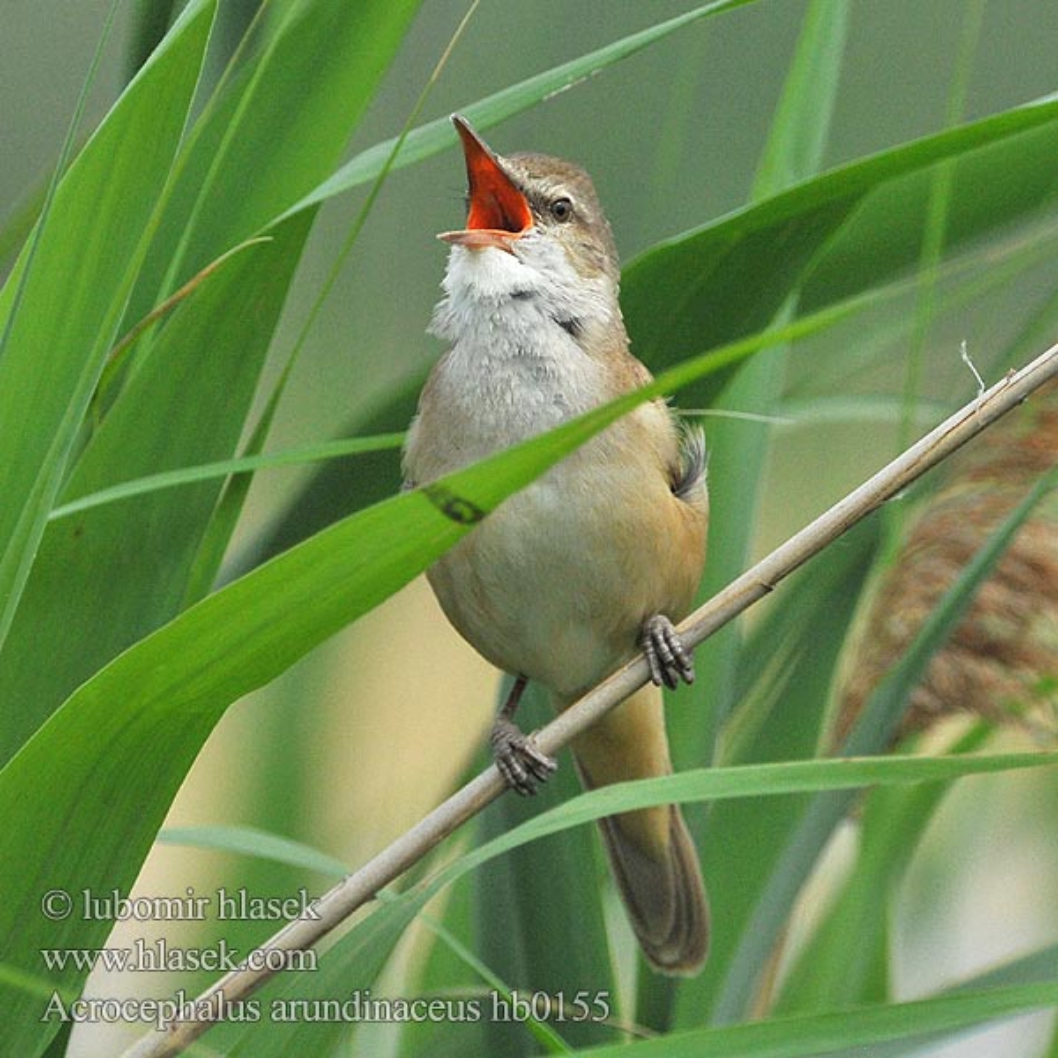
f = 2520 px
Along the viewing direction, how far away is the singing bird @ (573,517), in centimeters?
51.1cm.
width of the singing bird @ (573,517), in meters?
0.058m.
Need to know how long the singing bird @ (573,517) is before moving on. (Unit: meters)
0.180m.
